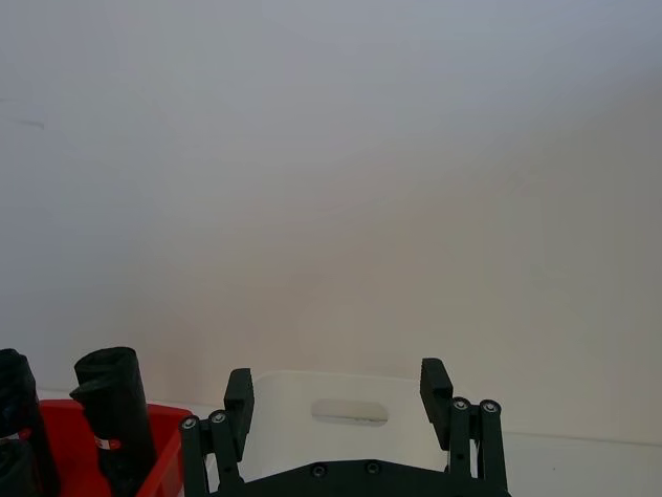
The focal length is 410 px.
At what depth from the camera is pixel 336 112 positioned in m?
0.409

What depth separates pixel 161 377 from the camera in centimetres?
53.4

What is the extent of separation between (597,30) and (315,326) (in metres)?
0.400

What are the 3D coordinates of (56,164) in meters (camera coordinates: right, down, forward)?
(-0.309, -0.095, 0.456)

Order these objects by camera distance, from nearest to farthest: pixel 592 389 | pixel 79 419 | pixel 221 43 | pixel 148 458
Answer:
pixel 148 458
pixel 221 43
pixel 79 419
pixel 592 389

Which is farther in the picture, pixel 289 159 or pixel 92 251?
pixel 92 251

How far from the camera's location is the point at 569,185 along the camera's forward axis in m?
0.406

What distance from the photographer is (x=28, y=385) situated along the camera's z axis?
355 millimetres

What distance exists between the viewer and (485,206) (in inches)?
16.60

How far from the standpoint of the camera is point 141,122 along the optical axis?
1.418 feet

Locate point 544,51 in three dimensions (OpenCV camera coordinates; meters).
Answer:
(0.194, -0.179, 0.373)

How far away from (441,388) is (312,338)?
0.355 metres

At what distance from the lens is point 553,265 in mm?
433

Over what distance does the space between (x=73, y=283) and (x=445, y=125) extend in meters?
0.469

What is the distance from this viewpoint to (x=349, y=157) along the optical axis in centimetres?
42.1

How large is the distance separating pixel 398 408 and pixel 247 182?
27.8 cm

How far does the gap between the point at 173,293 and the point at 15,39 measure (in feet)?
1.020

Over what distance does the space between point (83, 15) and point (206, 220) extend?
0.236m

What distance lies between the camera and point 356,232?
17.51 inches

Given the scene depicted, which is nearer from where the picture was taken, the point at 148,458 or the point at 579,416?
the point at 148,458

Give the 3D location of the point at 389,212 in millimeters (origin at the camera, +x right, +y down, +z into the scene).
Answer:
(61, -38, 434)

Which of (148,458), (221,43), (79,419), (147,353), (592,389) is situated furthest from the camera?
(147,353)

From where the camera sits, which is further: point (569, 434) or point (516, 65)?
point (569, 434)
